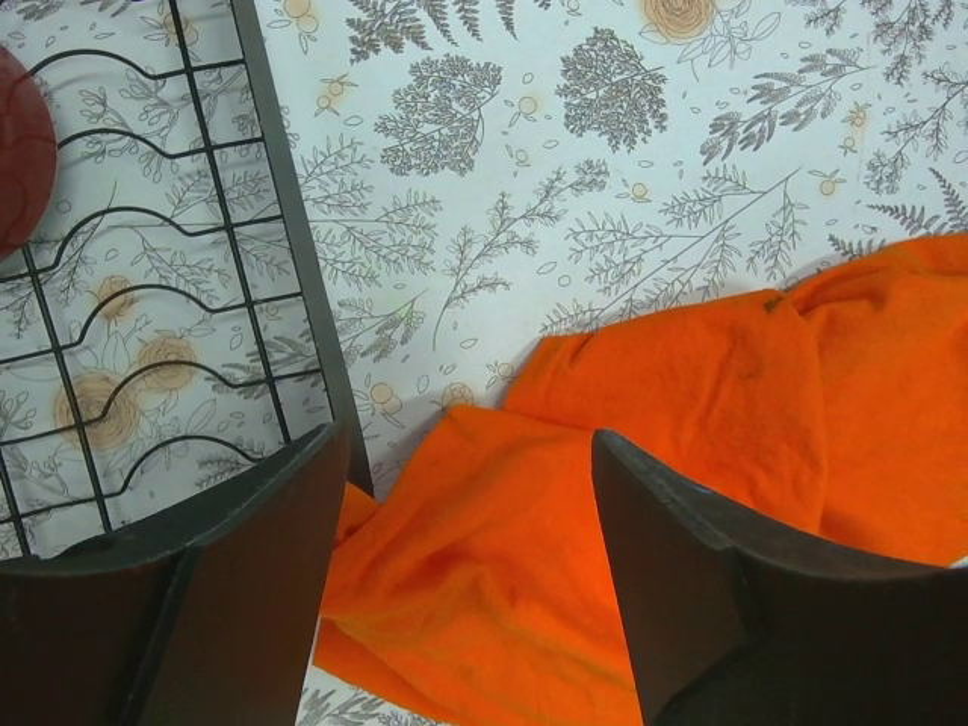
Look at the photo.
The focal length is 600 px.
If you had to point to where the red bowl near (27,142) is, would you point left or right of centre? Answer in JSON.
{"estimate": "left"}
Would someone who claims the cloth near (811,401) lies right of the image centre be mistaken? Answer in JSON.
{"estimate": "no"}
